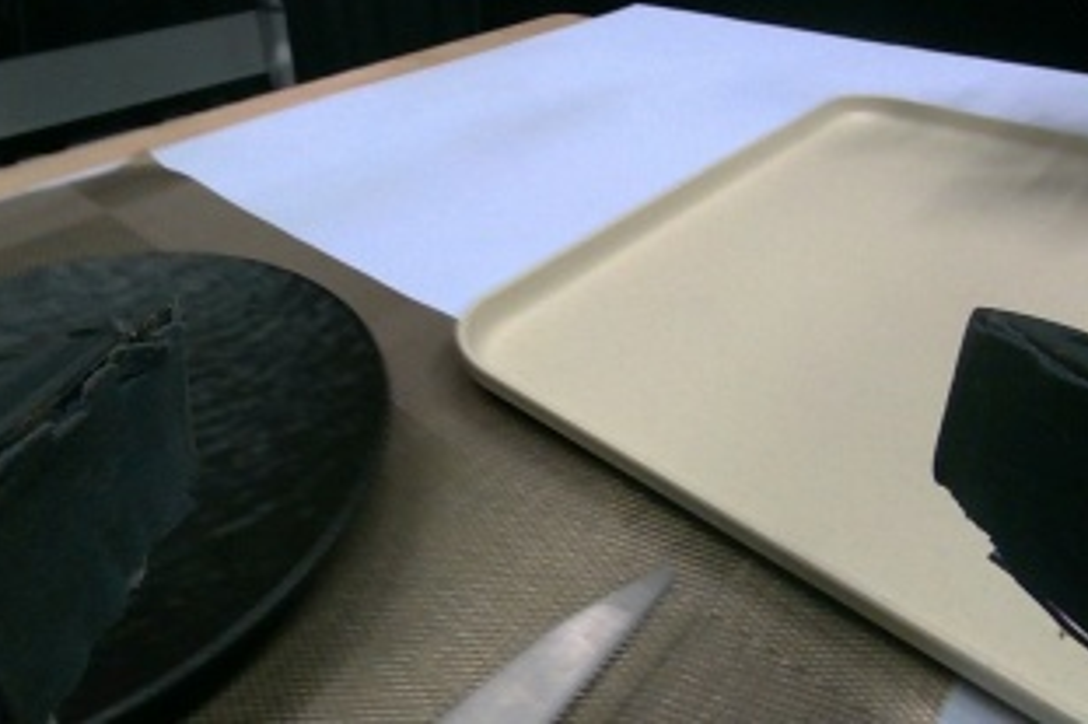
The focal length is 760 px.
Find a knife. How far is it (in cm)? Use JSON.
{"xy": [537, 683], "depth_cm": 17.4}
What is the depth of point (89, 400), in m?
0.068
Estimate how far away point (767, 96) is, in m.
0.533
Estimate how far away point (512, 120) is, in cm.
50.1
